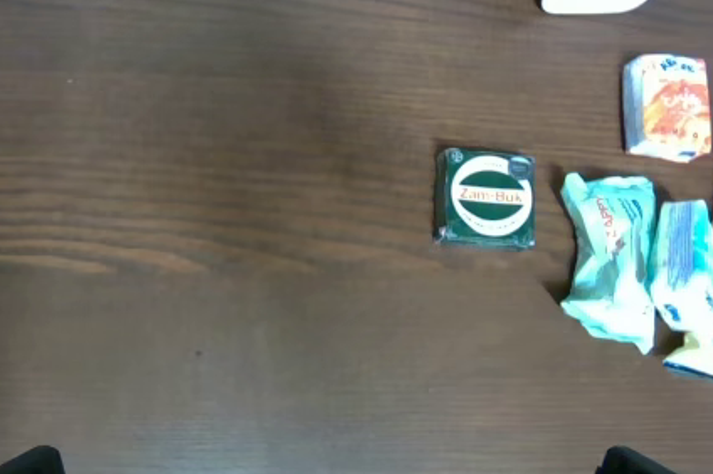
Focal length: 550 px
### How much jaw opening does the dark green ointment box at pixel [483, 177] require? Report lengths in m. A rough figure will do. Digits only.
0.07

